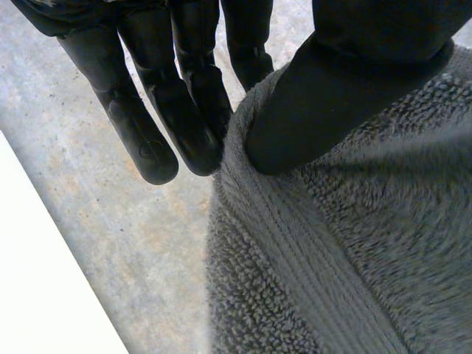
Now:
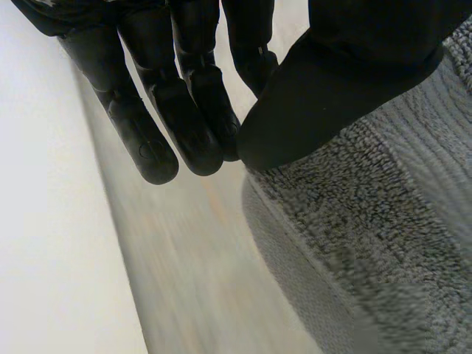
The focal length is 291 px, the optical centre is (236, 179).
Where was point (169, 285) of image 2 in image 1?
[105, 243]
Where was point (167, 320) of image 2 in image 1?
[109, 270]
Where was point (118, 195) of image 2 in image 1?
[43, 174]
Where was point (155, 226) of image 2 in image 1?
[85, 197]
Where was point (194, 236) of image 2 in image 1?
[121, 202]
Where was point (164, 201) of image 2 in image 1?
[89, 175]
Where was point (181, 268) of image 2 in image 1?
[114, 229]
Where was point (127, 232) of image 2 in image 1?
[60, 206]
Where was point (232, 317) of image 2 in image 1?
[161, 259]
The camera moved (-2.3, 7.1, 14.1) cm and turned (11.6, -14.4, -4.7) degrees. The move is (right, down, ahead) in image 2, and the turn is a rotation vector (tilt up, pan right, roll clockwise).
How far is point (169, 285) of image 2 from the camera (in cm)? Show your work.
In image 1: (105, 243)
Lens distortion: small
Without the rotation = (105, 243) rotated by (-11.6, 14.4, 4.7) degrees = (174, 293)
Disparity in y = 293 − 285 = 8 px, too small to triangulate
Depth ≈ 55.3 cm
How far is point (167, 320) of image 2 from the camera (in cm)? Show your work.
In image 1: (109, 270)
Lens distortion: small
Without the rotation = (109, 270) rotated by (-11.6, 14.4, 4.7) degrees = (173, 322)
Disparity in x = 173 − 167 = 6 px, too small to triangulate
Depth ≈ 53.2 cm
